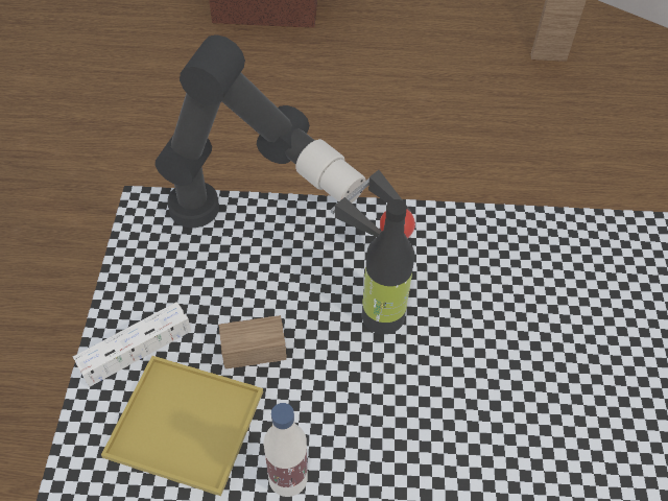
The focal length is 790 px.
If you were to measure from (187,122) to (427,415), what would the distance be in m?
0.618

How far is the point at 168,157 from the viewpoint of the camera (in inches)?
53.31

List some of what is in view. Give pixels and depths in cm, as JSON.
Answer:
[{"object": "tray", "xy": [184, 425], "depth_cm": 125.6}, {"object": "box", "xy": [133, 343], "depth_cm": 129.6}, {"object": "block", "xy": [253, 341], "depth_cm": 129.2}, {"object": "bottle", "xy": [286, 452], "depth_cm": 107.2}]

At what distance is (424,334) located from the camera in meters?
1.366

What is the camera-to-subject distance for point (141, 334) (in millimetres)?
1307

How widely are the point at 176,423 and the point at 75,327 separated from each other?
1171 millimetres

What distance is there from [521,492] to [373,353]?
32.5 centimetres

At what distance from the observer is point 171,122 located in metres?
2.823

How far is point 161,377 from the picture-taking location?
1306mm

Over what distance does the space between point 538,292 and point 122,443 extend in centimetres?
76.1

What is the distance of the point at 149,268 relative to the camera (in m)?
1.440

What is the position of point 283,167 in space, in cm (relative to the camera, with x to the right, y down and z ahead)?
(-17.4, -28.5, 270.1)

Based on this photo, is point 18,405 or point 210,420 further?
point 18,405

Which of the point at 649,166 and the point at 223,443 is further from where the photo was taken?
the point at 649,166

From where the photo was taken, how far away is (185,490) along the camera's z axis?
119.7 cm

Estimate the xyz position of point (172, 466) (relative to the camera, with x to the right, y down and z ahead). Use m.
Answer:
(-0.250, 0.334, 1.216)

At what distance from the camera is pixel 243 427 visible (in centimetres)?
124.5

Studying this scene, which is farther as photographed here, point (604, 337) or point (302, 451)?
point (604, 337)
